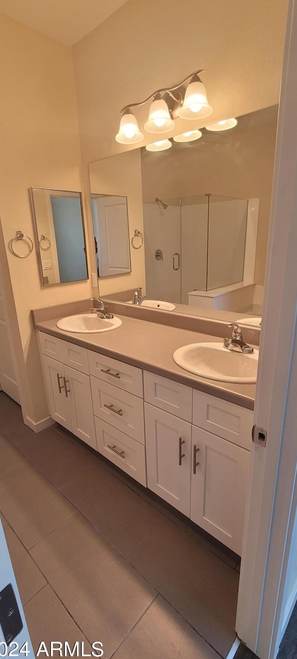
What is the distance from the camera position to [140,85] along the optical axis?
164 cm

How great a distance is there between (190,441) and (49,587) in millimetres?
860

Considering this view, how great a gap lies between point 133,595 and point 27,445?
1261 mm

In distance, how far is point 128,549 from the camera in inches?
54.5

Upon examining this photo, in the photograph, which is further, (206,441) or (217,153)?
(217,153)

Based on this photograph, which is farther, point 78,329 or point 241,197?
point 78,329

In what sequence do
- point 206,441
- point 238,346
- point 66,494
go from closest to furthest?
1. point 206,441
2. point 238,346
3. point 66,494

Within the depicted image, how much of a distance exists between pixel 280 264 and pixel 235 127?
1.11 metres

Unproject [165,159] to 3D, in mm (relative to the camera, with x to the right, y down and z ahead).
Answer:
(98, -979, 1683)

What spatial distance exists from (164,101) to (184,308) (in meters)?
1.09

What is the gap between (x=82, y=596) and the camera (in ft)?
3.97

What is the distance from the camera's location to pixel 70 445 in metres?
2.12

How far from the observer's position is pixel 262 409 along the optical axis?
0.73m

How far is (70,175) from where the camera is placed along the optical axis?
83.0 inches

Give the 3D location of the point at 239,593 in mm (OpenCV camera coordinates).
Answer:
(293, 850, 957)

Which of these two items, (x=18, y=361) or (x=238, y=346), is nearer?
(x=238, y=346)

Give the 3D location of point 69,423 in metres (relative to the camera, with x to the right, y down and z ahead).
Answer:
(-0.55, 0.65, 2.04)

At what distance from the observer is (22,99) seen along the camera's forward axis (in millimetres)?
1768

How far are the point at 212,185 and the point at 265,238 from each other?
1.35 feet

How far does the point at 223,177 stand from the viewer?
58.1 inches

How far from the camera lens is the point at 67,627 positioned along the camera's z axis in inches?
43.8

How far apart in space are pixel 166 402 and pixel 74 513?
2.83 ft

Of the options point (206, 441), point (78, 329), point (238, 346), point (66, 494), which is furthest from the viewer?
point (78, 329)
